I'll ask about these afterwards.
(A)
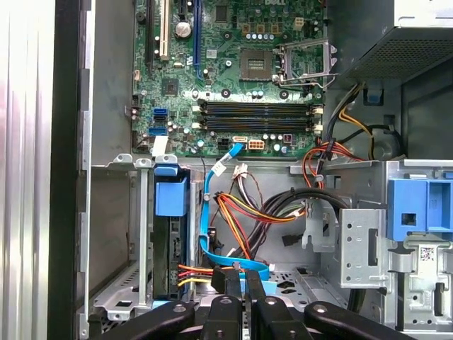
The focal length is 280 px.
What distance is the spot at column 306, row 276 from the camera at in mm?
353 mm

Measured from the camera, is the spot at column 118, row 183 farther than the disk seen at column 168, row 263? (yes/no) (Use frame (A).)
yes

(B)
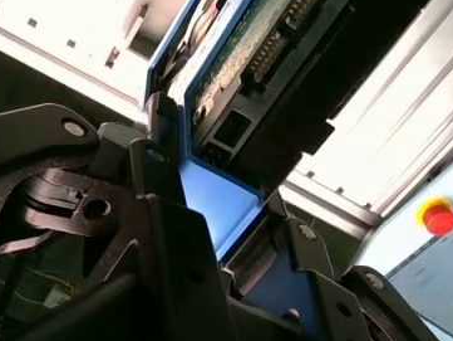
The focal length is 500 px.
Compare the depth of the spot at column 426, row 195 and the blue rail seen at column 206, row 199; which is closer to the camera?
the blue rail seen at column 206, row 199

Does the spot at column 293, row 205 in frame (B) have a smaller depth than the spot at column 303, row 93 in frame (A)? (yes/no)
no

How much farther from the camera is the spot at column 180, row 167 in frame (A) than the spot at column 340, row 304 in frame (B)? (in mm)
117 mm

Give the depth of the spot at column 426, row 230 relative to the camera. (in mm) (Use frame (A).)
201 mm

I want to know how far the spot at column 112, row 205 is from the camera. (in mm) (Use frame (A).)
312 mm

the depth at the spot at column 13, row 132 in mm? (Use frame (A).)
379 mm

